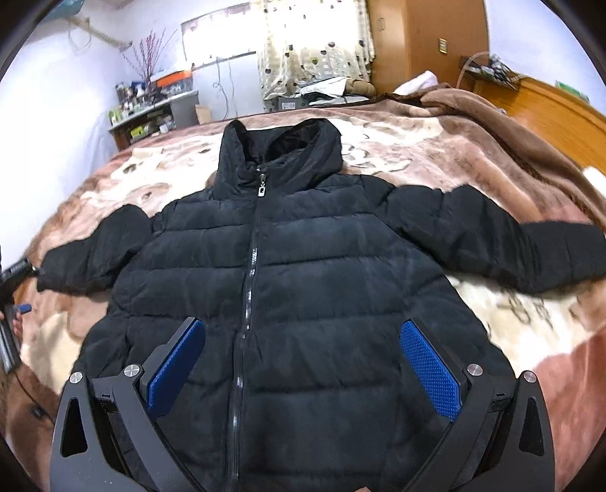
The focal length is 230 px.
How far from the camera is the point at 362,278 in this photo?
0.828 feet

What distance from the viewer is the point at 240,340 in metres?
0.219

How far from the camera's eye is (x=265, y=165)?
484 mm

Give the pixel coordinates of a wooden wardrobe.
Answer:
(428,38)

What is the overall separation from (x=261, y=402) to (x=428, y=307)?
18.5 centimetres

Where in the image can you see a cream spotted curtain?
(314, 45)

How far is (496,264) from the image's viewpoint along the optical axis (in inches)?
8.83

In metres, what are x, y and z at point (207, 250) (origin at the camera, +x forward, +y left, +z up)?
(0.310, 0.132, 0.006)

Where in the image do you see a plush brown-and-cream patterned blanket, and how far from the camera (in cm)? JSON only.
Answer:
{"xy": [435, 151], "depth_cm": 51.1}

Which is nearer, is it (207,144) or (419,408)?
(419,408)

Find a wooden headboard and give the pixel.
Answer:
(548, 110)

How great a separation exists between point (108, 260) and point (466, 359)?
0.521 metres

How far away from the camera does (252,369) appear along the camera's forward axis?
192 mm

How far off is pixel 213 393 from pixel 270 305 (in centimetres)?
11.2

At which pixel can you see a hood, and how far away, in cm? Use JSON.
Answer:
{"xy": [316, 156], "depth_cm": 39.1}

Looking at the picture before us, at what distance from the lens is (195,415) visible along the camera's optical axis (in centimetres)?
15.9

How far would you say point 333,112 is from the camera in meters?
0.855

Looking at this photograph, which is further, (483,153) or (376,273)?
(483,153)

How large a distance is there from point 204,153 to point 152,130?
4.140 ft

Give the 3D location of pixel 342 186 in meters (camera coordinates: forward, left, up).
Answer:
(0.378, -0.068, 0.116)

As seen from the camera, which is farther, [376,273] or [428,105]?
[428,105]

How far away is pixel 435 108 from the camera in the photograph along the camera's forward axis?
59.1cm
